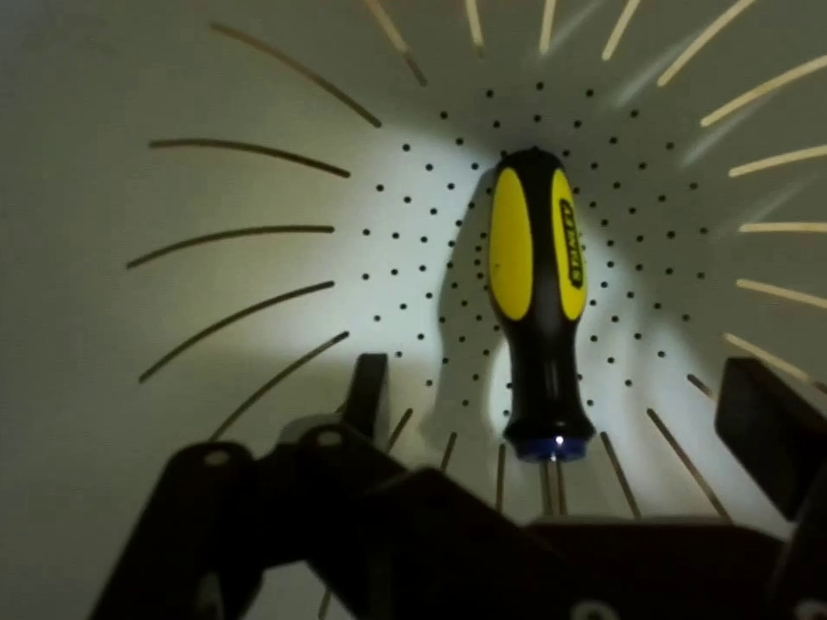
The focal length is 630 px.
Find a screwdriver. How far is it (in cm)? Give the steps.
Pixel: (537, 263)
Edge pixels: (530, 149), (547, 460)
Apparent size = sqrt((547 - 530)^2 + (460 - 149)^2) = 311 px
Actual size: about 9.5 cm
Depth = focal length * actual size / apparent size = 630 * 9.5 / 311 = 19.2 cm
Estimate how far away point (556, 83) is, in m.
0.200
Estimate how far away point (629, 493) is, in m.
0.228
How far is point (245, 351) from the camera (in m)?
0.194
